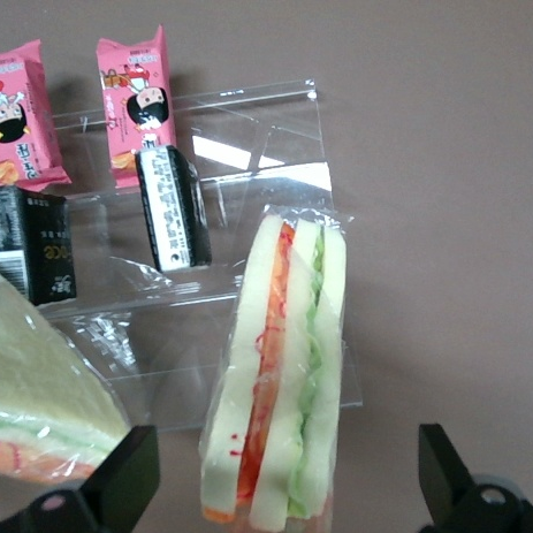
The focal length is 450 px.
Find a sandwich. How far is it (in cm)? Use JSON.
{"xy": [282, 391], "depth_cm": 18.0}
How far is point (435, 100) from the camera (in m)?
0.400
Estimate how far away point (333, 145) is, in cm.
40.1
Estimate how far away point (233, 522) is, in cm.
14.9
